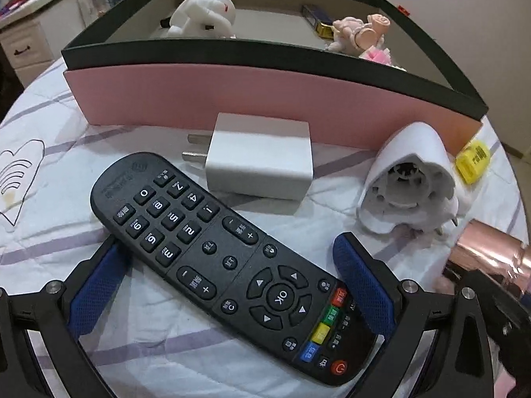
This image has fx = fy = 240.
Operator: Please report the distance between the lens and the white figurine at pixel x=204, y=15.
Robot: Roughly 14.9 cm from the viewpoint.
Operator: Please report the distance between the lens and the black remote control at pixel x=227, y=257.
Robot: Roughly 9.0 cm from the viewpoint.
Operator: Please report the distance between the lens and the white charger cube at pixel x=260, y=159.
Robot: Roughly 10.9 cm from the viewpoint.
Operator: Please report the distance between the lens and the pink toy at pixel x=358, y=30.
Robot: Roughly 14.9 cm from the viewpoint.
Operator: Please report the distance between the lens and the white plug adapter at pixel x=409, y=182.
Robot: Roughly 10.3 cm from the viewpoint.
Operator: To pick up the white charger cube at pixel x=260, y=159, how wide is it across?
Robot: 4.9 cm
